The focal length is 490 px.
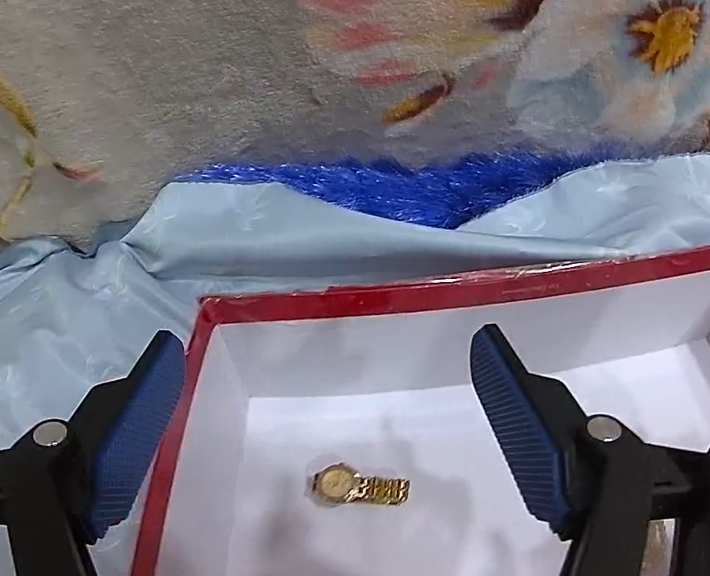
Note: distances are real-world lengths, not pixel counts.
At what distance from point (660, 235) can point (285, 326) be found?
0.231 m

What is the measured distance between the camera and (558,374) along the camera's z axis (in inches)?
11.07

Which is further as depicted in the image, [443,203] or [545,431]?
[443,203]

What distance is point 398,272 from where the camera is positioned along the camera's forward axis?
0.289 meters

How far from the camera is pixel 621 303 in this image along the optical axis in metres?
0.241

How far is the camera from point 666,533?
202 mm

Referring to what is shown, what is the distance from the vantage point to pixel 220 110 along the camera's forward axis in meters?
0.302

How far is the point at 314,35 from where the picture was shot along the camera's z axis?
10.30 inches

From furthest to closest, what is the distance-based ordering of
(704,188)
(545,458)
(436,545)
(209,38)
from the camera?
(704,188), (209,38), (436,545), (545,458)

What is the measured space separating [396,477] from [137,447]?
0.186 metres

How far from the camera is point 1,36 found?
21.7cm

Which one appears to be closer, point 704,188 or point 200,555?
point 200,555

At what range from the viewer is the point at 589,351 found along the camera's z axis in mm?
270

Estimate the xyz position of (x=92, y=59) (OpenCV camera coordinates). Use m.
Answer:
(-0.166, -0.139, 0.249)

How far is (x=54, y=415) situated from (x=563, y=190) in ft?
1.219

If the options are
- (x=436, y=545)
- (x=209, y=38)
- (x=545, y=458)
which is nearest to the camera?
(x=545, y=458)

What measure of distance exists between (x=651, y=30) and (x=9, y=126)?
469mm

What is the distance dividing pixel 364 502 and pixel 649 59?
1.129 ft

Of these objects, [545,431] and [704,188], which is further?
[704,188]

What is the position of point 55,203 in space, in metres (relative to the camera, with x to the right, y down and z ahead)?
(-0.244, -0.061, 0.340)

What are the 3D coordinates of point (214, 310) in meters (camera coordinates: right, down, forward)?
(-0.068, 0.012, 0.231)

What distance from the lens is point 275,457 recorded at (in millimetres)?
260

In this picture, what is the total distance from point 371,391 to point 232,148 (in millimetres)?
196
